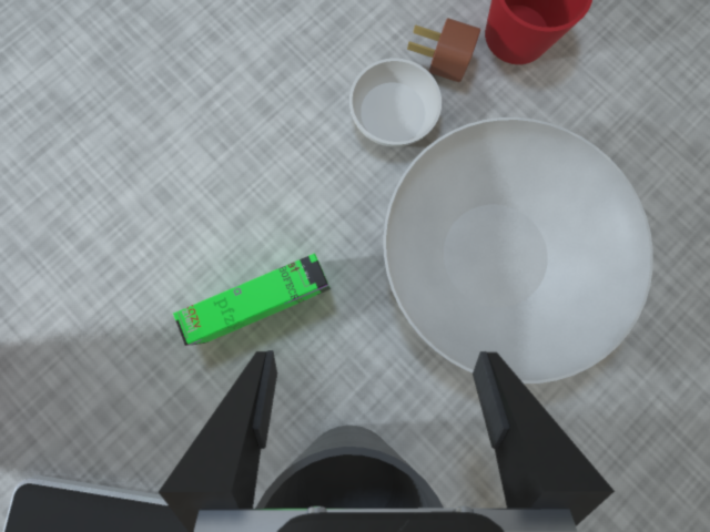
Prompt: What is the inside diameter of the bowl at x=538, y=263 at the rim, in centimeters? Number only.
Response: 15

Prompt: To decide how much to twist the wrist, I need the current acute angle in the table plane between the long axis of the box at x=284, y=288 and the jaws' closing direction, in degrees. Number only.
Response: 24

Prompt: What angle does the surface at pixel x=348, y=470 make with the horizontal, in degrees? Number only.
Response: 0

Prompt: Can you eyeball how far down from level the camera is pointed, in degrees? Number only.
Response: 82

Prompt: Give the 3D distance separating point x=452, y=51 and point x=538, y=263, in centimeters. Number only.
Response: 14

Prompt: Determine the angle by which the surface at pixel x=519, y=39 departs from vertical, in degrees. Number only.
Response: 10

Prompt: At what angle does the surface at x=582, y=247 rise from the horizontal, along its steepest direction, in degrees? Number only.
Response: 31

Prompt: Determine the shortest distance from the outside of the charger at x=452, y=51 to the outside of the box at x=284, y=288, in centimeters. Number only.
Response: 15

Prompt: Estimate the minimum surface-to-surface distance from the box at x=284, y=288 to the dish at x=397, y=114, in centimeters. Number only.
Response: 8

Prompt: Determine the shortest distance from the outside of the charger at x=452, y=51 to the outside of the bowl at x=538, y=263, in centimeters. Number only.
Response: 5

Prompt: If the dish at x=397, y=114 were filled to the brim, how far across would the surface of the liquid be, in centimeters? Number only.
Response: 6

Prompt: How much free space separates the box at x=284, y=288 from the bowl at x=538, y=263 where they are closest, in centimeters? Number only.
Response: 3

